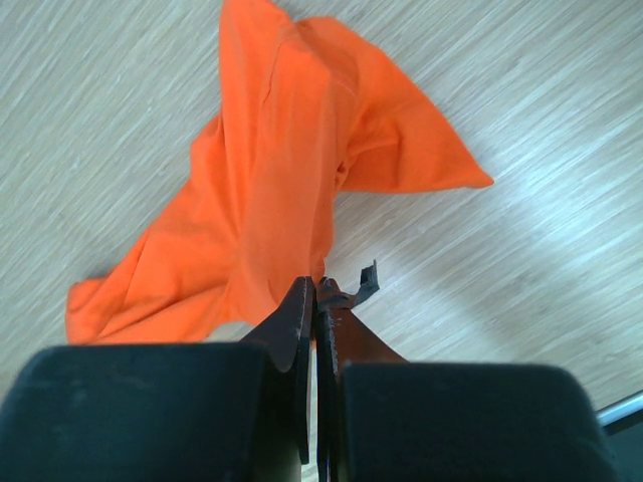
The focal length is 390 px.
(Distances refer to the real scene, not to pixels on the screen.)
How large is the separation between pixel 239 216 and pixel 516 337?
0.775ft

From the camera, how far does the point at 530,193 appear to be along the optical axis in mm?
283

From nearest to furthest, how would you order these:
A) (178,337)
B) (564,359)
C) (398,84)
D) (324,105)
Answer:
(324,105) → (398,84) → (564,359) → (178,337)

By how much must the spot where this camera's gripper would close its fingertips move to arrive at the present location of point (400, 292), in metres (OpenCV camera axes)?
(0.065, 0.024, 0.170)

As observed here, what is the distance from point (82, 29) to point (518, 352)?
470 millimetres

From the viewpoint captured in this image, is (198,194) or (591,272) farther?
(198,194)

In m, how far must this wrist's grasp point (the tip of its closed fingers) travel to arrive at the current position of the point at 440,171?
0.17

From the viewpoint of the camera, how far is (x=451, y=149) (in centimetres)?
27.6

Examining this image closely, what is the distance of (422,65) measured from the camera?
28.9 centimetres

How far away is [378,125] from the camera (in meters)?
0.28

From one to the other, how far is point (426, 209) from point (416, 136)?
5.8 cm

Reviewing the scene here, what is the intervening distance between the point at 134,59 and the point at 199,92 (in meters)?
0.07

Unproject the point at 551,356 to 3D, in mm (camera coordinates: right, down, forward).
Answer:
(174, 89, 297)

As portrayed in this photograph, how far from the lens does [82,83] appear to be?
1.203 ft

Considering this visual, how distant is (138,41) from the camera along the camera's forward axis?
0.35m

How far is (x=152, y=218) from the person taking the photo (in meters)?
0.37

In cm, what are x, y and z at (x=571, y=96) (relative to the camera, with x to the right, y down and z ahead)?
(17.0, -9.9, 26.7)

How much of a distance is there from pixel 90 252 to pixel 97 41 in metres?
0.20

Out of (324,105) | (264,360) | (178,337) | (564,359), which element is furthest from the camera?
(178,337)

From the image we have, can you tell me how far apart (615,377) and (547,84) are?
219 millimetres

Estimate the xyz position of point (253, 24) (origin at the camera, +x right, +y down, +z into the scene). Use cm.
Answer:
(-4.9, -15.4, 27.8)

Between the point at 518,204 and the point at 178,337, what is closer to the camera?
the point at 518,204

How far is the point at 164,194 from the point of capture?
36.2cm

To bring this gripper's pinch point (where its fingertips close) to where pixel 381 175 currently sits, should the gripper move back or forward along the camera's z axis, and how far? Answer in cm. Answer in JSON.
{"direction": "forward", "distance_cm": 14.5}

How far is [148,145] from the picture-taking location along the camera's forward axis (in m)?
0.36

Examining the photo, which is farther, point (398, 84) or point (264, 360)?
point (398, 84)

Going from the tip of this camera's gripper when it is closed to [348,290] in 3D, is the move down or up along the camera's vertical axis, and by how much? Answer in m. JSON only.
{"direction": "down", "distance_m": 0.024}
